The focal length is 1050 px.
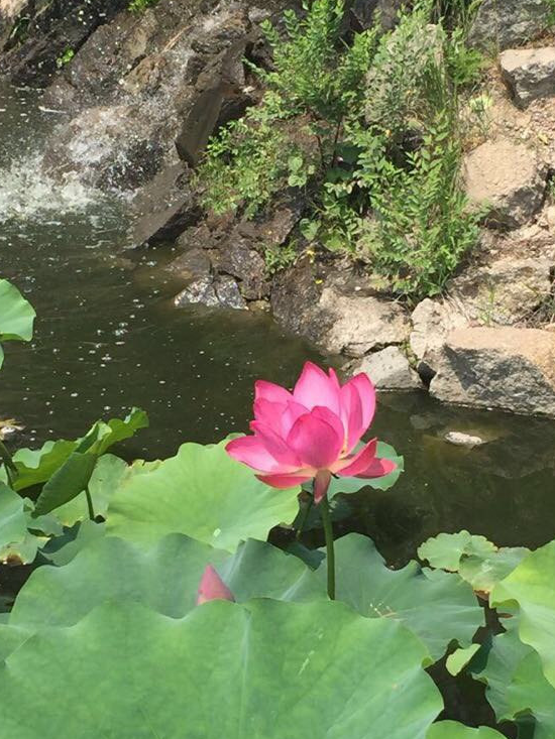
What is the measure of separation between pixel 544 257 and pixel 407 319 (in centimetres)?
67

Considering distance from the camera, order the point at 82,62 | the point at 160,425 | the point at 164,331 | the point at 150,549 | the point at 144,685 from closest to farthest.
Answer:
the point at 144,685 → the point at 150,549 → the point at 160,425 → the point at 164,331 → the point at 82,62

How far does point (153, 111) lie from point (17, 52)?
2055 millimetres

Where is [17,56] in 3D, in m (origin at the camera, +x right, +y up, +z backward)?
(-2.09, 2.52, -8.54)

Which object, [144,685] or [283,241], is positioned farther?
[283,241]

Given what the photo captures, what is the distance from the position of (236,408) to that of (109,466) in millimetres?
1362

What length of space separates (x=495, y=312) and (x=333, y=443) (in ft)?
11.8

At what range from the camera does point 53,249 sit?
587cm

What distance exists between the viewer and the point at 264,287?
17.5 ft

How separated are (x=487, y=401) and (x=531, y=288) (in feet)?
2.23

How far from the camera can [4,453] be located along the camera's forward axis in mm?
2293

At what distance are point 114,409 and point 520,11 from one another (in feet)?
9.73

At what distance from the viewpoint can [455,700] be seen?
8.02 ft

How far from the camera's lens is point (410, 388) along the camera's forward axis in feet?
14.7

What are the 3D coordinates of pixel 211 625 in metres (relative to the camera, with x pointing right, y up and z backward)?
(-0.07, -0.26, -1.05)

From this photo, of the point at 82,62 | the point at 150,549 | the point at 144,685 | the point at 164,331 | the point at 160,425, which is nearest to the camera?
the point at 144,685

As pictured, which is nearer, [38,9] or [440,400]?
[440,400]

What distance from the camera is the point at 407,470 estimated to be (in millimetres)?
3910

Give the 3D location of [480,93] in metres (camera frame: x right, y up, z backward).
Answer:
(1.03, 1.40, -5.36)

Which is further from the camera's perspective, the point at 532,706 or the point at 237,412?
the point at 237,412

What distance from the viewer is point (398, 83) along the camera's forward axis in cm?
520

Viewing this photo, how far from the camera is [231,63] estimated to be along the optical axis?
21.1ft

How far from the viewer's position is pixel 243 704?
39.7 inches
